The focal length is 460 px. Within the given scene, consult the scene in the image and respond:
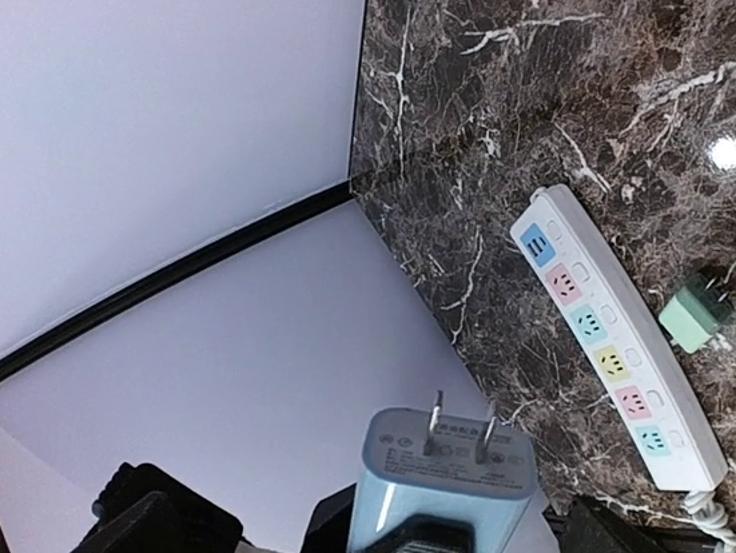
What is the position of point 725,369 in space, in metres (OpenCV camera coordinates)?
(0.274, 0.068, 0.271)

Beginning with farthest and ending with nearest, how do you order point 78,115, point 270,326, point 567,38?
point 270,326, point 78,115, point 567,38

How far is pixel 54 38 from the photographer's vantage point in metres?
0.345

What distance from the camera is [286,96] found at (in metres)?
0.618

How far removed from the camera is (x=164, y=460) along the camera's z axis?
2.281 ft

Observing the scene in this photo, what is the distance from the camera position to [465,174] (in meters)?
0.496

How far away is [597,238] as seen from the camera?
0.343 metres

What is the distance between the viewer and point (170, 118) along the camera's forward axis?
534mm

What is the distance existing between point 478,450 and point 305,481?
2.256 ft

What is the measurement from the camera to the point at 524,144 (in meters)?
0.388

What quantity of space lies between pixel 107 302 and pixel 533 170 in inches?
30.07

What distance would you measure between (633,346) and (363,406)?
52.1 cm

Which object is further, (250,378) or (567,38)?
(250,378)

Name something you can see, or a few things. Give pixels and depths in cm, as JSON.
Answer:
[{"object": "plug", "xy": [444, 486], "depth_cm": 9.2}, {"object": "long strip", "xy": [617, 335], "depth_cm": 34.0}]

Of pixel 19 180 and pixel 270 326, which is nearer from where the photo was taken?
pixel 19 180

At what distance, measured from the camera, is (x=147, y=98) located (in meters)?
0.487

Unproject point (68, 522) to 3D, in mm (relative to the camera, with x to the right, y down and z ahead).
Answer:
(-543, 438, 621)

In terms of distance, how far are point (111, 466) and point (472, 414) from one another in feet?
2.148
